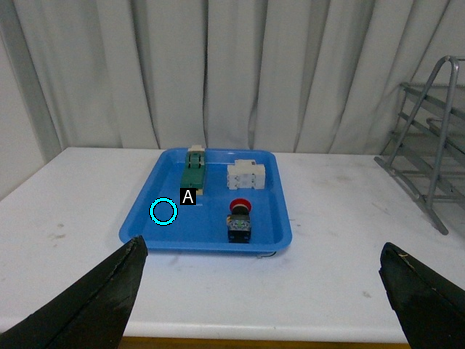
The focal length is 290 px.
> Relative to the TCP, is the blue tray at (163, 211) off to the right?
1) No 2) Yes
1
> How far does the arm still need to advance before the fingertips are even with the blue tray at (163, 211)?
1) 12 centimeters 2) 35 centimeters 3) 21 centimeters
2
